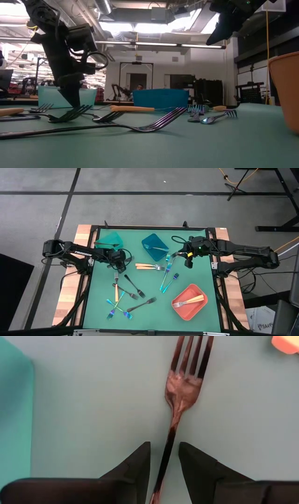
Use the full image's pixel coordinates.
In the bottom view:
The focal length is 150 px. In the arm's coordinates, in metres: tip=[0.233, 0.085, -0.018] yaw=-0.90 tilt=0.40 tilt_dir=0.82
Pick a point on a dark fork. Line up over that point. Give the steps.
Dark fork: at (180, 396)
Where the gripper would land: (164, 447)
Gap right in the picture ≈ 0.010 m
Gap up in the picture ≈ 0.035 m
Picture right, in the arm's axes = (cos(yaw), sin(yaw)) = (cos(-0.90), sin(-0.90)) = (0.622, -0.783)
Picture up, in the arm's axes = (-sin(yaw), cos(yaw)) = (0.783, 0.622)
Move = gap right · picture right + gap up · picture up = 0.010 · (0.622, -0.783) + 0.035 · (0.783, 0.622) = (0.034, 0.014) m
Goal = tip + move = (0.233, 0.085) + (0.034, 0.014) = (0.267, 0.099) m
Distance to move = √(0.034² + 0.014²) = 0.037 m
Already lined up (within 0.02 m)? 0.037 ≥ 0.02, so no
